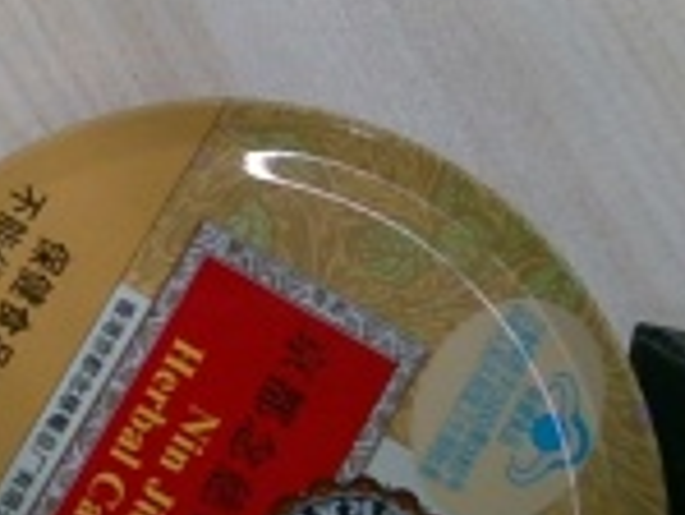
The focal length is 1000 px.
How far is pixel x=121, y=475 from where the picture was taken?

78mm

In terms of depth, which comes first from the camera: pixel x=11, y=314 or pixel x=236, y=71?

Pixel x=11, y=314

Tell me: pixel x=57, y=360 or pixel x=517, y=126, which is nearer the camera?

Pixel x=57, y=360

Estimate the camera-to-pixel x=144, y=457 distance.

78mm

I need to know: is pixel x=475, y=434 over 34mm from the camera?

Yes

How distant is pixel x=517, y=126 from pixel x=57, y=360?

60mm

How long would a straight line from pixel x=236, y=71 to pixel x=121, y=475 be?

50mm

